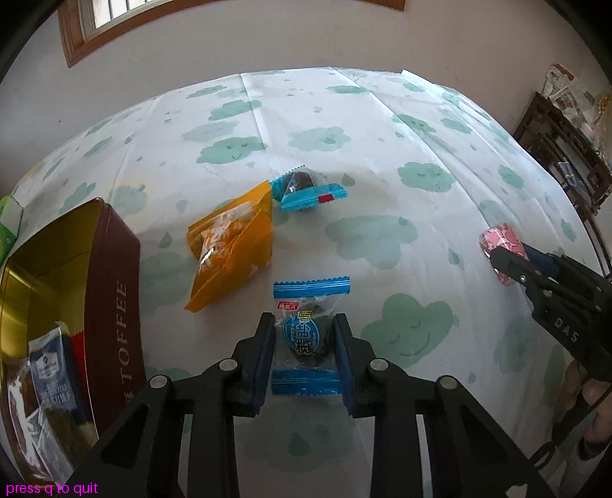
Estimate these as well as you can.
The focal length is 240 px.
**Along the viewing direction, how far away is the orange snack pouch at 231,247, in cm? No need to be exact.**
12

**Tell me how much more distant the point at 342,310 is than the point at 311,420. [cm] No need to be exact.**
3

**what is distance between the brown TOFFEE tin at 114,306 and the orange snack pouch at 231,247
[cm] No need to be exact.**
8

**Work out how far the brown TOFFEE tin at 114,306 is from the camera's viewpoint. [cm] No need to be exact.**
10

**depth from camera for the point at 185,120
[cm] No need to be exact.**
24

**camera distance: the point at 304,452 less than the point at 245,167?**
yes

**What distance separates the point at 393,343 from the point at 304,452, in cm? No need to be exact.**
8

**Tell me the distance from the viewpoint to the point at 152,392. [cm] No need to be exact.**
5

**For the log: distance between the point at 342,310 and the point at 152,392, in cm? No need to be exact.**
11

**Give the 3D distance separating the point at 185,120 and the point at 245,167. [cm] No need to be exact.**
15

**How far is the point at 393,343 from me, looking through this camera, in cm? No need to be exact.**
13

